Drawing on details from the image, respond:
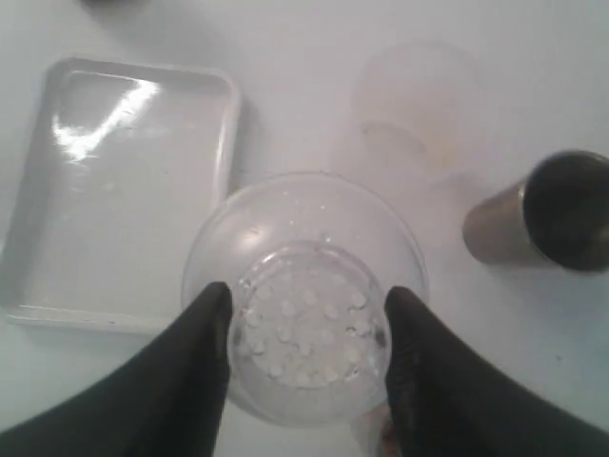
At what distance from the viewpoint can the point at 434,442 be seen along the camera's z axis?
76mm

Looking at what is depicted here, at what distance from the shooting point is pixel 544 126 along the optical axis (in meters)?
0.461

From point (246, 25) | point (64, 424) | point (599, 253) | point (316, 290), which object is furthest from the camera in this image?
point (246, 25)

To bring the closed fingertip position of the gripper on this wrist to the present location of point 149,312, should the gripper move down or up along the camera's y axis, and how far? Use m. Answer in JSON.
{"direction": "down", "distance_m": 0.055}

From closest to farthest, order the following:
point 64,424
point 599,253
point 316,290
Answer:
point 64,424 → point 316,290 → point 599,253

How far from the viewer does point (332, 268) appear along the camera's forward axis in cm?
12.4

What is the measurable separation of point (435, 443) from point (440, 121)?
41.2 centimetres

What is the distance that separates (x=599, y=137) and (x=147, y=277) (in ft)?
1.456

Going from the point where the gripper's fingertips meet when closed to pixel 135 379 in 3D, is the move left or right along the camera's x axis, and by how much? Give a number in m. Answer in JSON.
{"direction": "left", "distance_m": 0.028}

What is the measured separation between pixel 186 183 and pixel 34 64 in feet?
0.585

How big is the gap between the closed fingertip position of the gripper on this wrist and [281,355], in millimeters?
8

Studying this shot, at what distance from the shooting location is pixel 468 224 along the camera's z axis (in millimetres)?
431

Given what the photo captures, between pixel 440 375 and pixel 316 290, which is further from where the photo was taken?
pixel 316 290

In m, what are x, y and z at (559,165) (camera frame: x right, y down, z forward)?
(0.176, -0.029, 0.325)

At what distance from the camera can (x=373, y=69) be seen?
460mm

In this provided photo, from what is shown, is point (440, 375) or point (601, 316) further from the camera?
point (601, 316)

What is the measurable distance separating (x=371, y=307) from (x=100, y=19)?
438 mm

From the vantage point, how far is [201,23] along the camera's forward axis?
1.499 ft

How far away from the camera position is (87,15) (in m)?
0.448

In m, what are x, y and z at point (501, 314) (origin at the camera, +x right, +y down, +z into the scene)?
(0.176, 0.095, 0.418)

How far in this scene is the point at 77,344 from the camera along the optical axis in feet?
1.269

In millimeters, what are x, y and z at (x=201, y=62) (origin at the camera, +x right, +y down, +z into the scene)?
(-97, -137, 447)

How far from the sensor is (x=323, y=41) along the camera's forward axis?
18.23 inches

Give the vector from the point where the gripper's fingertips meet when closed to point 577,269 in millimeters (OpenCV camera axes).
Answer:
(174, 6, 183)

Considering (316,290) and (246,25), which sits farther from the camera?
(246,25)

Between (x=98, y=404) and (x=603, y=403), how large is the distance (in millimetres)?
468

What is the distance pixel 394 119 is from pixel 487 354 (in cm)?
22.8
